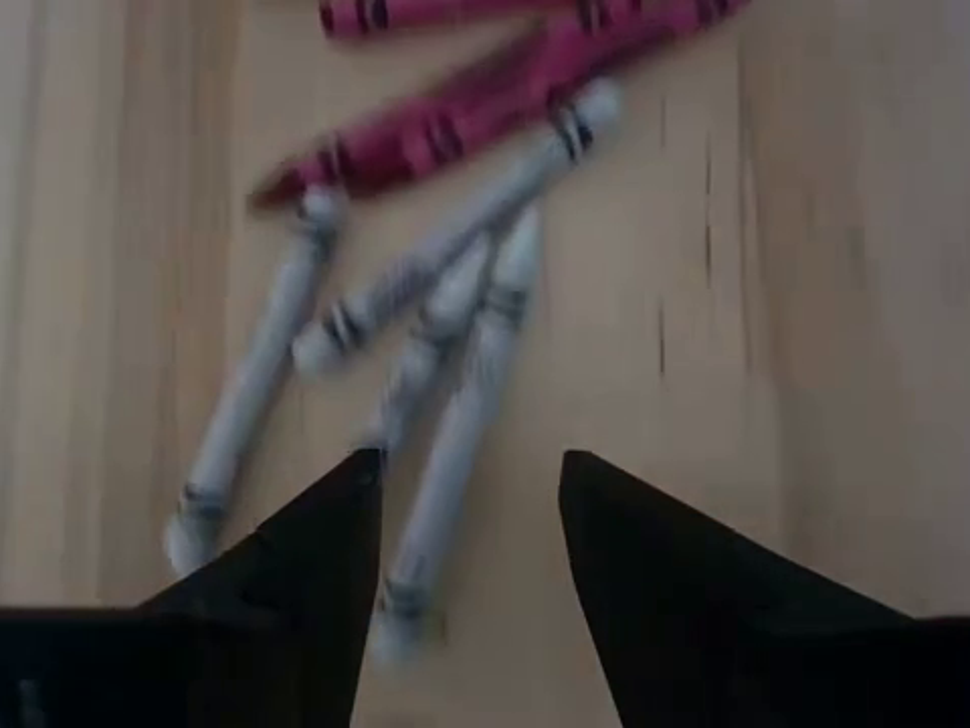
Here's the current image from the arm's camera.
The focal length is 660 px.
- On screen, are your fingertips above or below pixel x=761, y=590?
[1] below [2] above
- [2] above
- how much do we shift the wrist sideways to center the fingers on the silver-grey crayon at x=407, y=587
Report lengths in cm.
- Left 1.2 cm.
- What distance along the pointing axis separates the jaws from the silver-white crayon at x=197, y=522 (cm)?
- 1.4 cm.
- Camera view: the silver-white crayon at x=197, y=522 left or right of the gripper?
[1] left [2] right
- [1] left
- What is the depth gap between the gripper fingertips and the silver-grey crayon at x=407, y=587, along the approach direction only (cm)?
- 0.9 cm.
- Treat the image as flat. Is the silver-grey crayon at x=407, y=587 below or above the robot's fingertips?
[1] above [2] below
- [2] below
